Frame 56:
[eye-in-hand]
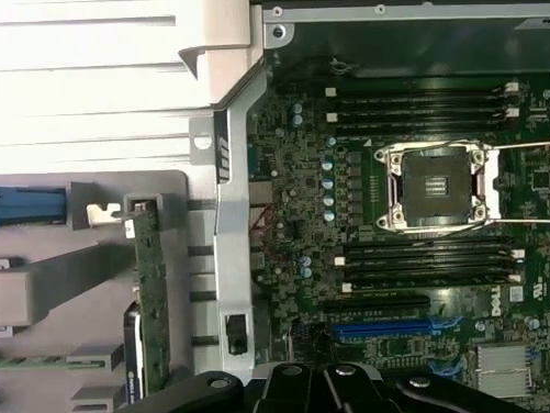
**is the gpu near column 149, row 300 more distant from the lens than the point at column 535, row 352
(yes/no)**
No

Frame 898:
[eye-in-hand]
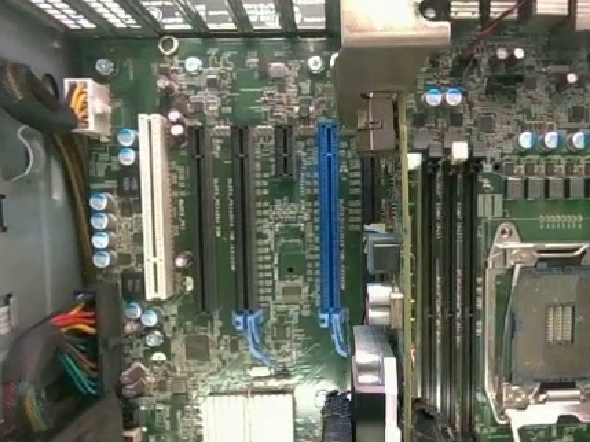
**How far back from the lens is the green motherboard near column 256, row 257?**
26.8 cm

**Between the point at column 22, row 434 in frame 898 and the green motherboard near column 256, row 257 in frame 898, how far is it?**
12.0 cm

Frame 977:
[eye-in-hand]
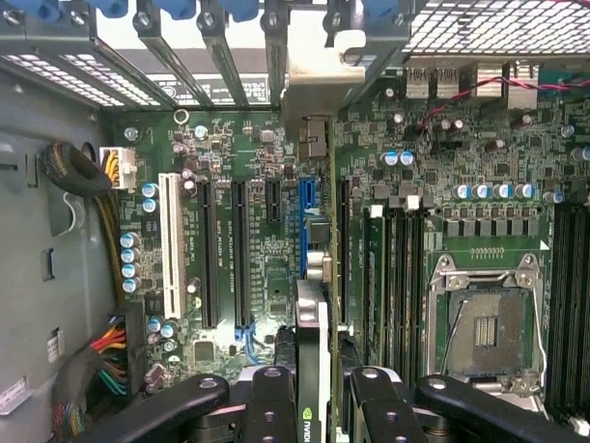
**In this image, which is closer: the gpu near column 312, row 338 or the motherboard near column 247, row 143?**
The gpu

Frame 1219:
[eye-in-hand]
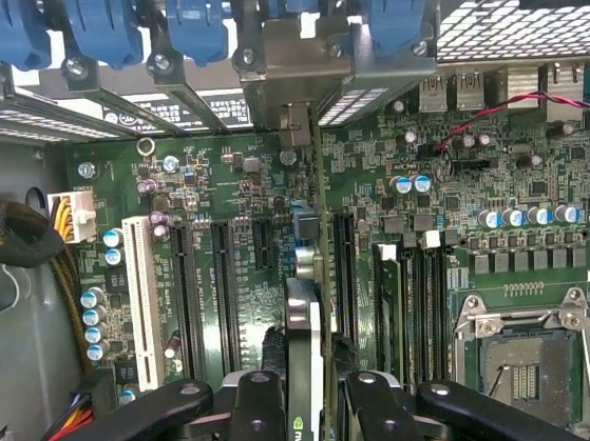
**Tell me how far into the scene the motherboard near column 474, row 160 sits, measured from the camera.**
20.9 cm

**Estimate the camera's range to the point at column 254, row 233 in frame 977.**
23.6 cm

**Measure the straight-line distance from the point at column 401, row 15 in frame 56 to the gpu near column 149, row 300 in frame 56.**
24.3 cm

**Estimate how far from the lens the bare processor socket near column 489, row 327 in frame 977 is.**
24.6 cm

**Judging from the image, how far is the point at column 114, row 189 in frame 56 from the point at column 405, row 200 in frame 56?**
24.6 cm

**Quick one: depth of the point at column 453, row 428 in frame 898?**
26.2 cm

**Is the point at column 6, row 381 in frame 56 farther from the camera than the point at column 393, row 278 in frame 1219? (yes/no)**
Yes

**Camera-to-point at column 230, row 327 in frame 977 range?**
24.0 cm

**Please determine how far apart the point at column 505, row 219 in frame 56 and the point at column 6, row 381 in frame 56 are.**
44.9 cm

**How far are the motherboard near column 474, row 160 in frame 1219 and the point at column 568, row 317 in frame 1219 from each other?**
10.0 cm

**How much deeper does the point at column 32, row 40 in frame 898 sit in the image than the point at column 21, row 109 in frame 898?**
3.2 cm

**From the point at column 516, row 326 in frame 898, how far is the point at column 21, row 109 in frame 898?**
23.6 cm

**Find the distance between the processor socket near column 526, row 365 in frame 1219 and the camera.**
22.6 cm

